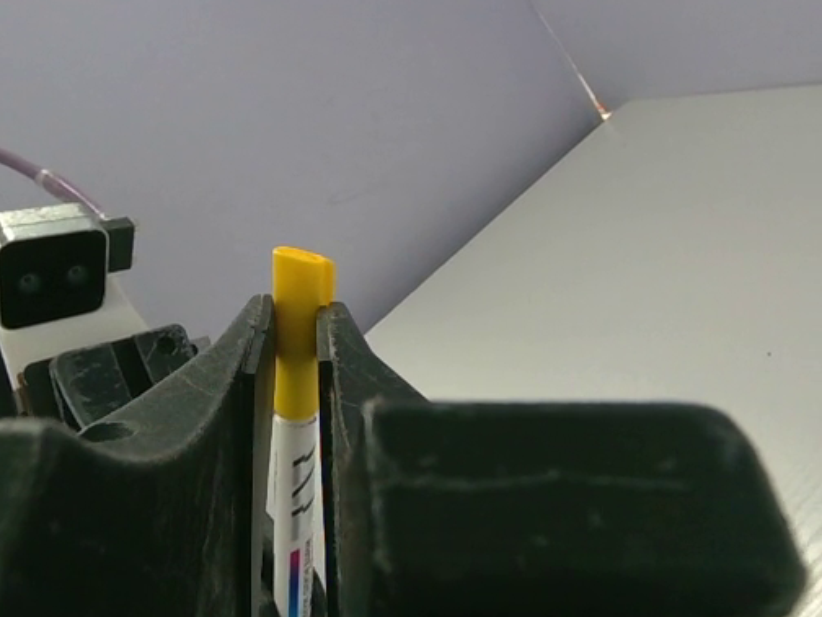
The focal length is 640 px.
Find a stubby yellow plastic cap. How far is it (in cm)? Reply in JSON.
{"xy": [299, 297], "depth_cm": 14.5}
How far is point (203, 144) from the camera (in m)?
0.772
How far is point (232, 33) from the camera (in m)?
0.765
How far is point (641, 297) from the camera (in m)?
0.541
